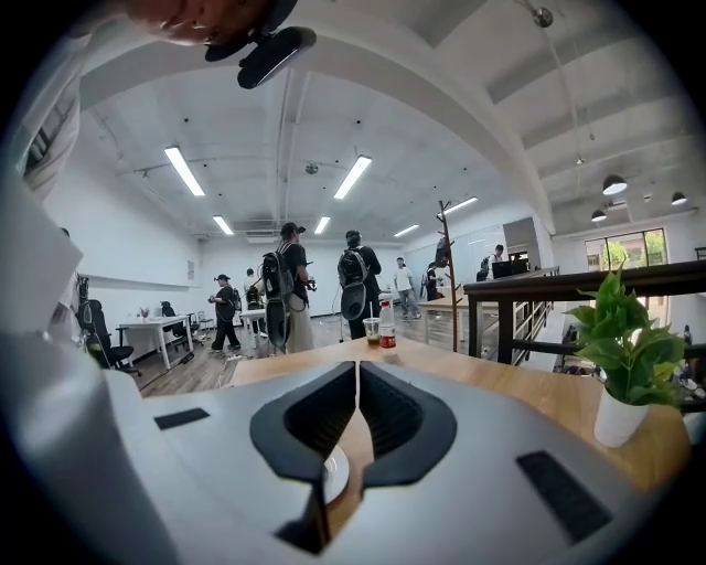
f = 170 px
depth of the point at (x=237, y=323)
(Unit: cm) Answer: 509.9 cm.
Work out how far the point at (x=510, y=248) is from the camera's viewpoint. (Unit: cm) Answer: 364.8 cm.
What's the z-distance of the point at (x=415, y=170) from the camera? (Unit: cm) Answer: 351.0 cm.
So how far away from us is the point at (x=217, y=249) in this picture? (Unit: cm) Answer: 467.7 cm.
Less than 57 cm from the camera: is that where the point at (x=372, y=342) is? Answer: Nope.
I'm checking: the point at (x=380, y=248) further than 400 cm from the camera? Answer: Yep.
